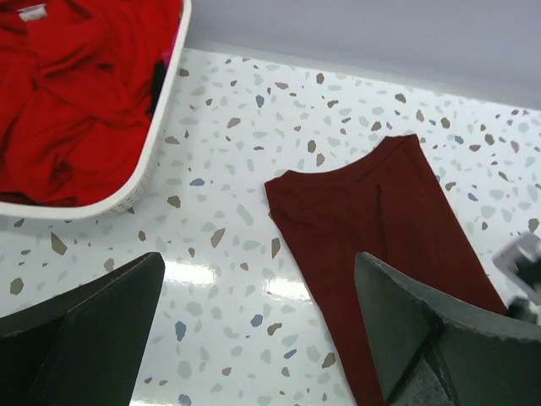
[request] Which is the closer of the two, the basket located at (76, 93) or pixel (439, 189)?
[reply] the basket located at (76, 93)
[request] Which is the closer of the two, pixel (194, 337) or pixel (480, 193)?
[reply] pixel (194, 337)
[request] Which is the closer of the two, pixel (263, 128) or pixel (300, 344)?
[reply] pixel (300, 344)
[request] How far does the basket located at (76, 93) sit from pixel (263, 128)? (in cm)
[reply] about 23.0 centimetres
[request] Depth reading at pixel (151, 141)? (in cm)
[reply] about 34.2 centimetres
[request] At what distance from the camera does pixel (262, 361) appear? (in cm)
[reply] about 37.5 centimetres
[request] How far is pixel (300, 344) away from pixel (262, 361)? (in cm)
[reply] about 4.8 centimetres
